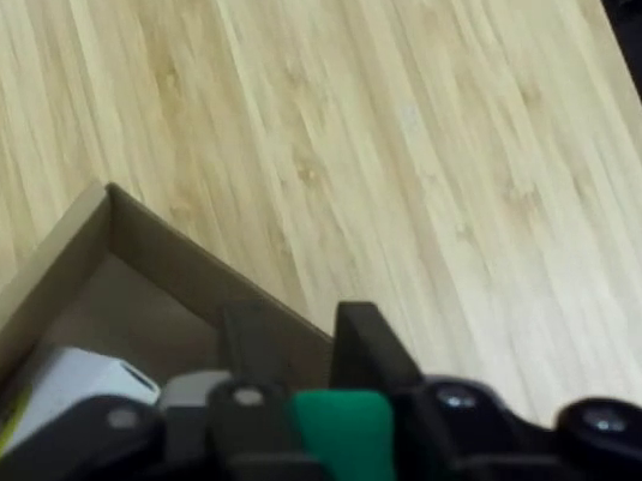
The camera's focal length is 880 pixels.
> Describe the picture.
A dark gripper with a green part or object near its base is seen over a light wooden surface, beside an open cardboard box with a white item inside.
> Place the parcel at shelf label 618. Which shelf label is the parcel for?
Shelf label 618
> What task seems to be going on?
The gripper seems to be picking something from or placing something into an open cardboard box, though which one isn't clear.
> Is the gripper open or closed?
The gripper looks at least partly open, with a gap between its dark fingers.
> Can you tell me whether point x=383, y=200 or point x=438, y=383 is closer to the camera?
Point x=438, y=383
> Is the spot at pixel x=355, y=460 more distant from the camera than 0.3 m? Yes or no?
No
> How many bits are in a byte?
Eight bits
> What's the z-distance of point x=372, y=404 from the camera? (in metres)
0.139 m
